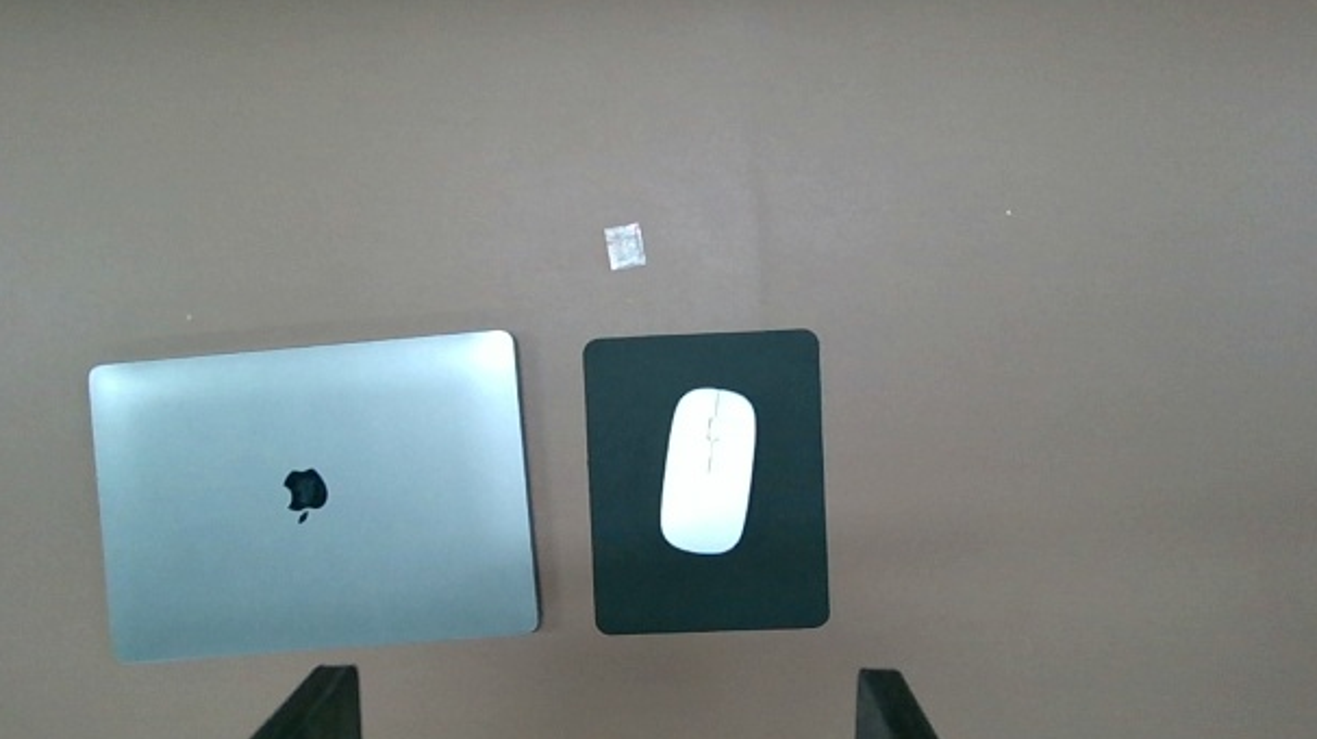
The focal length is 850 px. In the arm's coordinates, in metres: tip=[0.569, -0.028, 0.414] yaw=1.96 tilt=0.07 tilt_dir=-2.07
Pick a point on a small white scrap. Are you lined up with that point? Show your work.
Small white scrap: at (624, 240)
Going straight down, the gripper lands at: (676, 440)
Gap right in the picture ≈ -0.034 m
Gap up in the picture ≈ 0.138 m
Picture right, in the arm's axes = (cos(yaw), sin(yaw)) = (cos(1.96), sin(1.96)) = (-0.379, 0.925)
Picture up, in the arm's axes = (-sin(yaw), cos(yaw)) = (-0.925, -0.379)
Move = gap right × picture right + gap up × picture up = -0.034 × (-0.379, 0.925) + 0.138 × (-0.925, -0.379) = (-0.115, -0.084) m
Target = tip + move = (0.569, -0.028) + (-0.115, -0.084) = (0.454, -0.112) m
Distance to move = √((-0.115)² + (-0.084)²) = 0.142 m
Lined up (within 0.02 m)? 0.142 ≥ 0.02, so no
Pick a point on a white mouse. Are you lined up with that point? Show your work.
White mouse: at (707, 485)
Going straight down, the gripper lands at: (676, 440)
Gap right in the picture ≈ 0.020 m
Gap up in the picture ≈ -0.030 m
Picture right, in the arm's axes = (cos(yaw), sin(yaw)) = (cos(1.96), sin(1.96)) = (-0.379, 0.925)
Picture up, in the arm's axes = (-sin(yaw), cos(yaw)) = (-0.925, -0.379)
Move = gap right × picture right + gap up × picture up = 0.020 × (-0.379, 0.925) + (-0.030) × (-0.925, -0.379) = (0.020, 0.030) m
Target = tip + move = (0.569, -0.028) + (0.020, 0.030) = (0.589, 0.002) m
Distance to move = √(0.020² + 0.030²) = 0.036 m
Lined up (within 0.02 m)? 0.036 ≥ 0.02, so no
